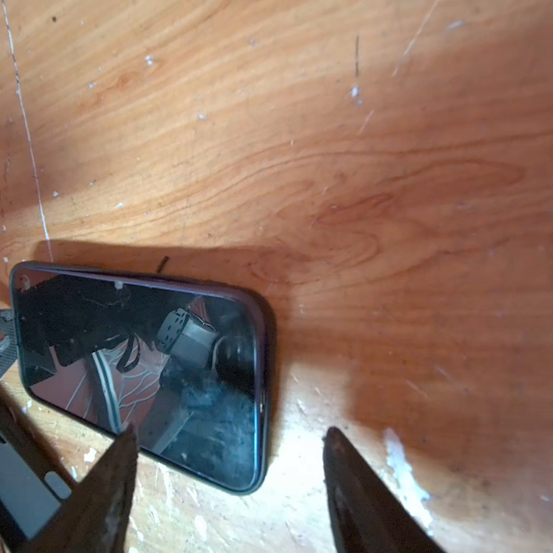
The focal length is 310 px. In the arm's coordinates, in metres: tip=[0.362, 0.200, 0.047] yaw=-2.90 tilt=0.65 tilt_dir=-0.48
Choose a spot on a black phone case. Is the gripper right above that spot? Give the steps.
Black phone case: pixel (263, 408)
Where the gripper would land: (254, 415)
Error right in the image ≈ 0.004 m
Error up in the image ≈ 0.002 m
Image right, in the arm's axes = (cos(yaw), sin(yaw)) = (cos(-2.90), sin(-2.90)) = (-0.971, -0.239)
Image up, in the arm's axes = (-sin(yaw), cos(yaw)) = (0.239, -0.971)
Move = error right × image right + error up × image up = 0.004 × (-0.971, -0.239) + 0.002 × (0.239, -0.971) = (-0.003, -0.003) m
Target = tip + move = (0.362, 0.200) + (-0.003, -0.003) = (0.359, 0.197) m
Distance to move = √((-0.003)² + (-0.003)²) = 0.004 m
Lined up (within 0.02 m)? 0.004 < 0.02, so yes
